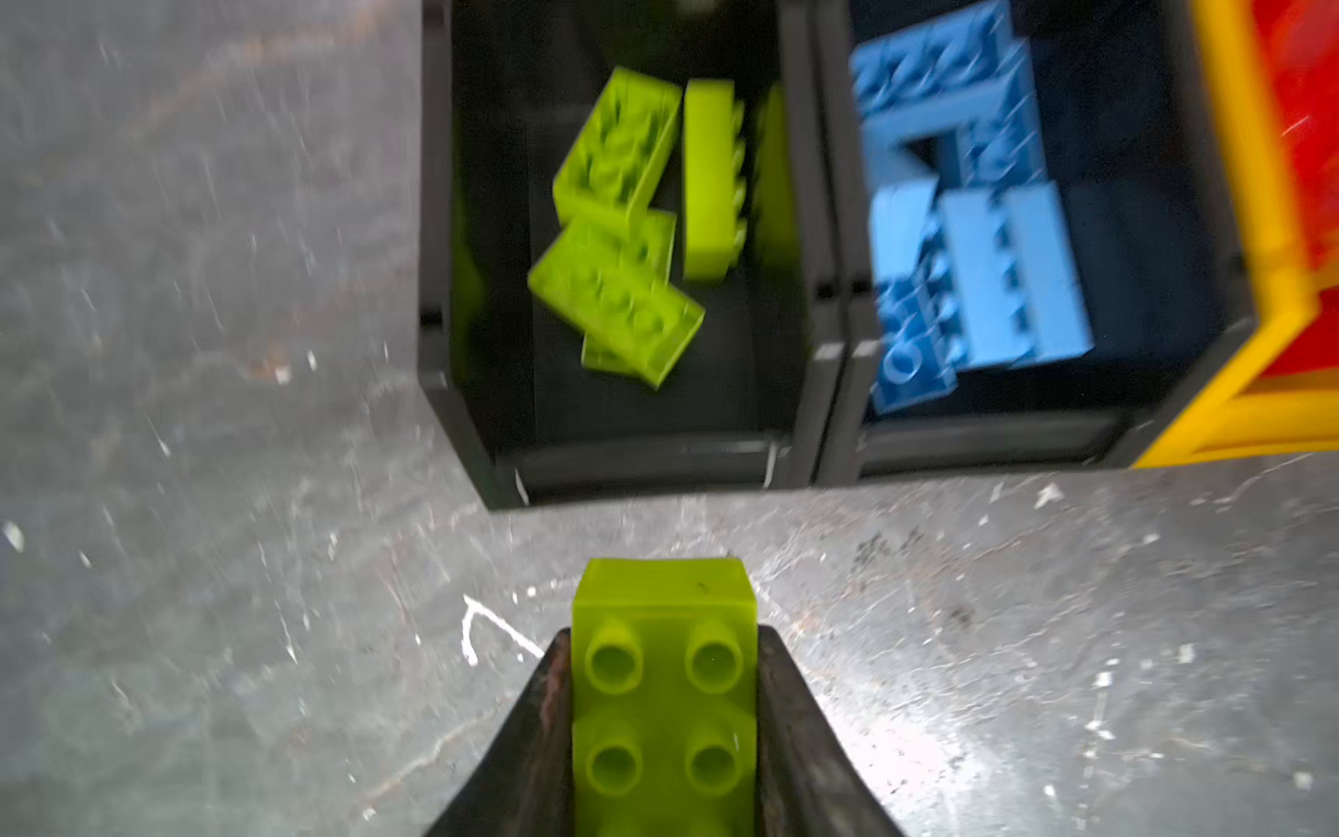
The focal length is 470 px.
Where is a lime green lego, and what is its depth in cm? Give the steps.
Position in the image: (616, 161)
Opposite edges: (578, 137), (662, 173)
Size in the image = sqrt((662 - 578)^2 + (173 - 137)^2) = 91 px
Physical size: about 3.6 cm
Distance = focal length * physical size / size in the image = 470 * 3.6 / 91 = 18.6 cm
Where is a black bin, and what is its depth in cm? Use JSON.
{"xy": [555, 431], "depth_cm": 20.5}
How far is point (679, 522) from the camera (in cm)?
20.4
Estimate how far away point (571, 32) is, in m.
0.181
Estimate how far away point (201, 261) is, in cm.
22.0
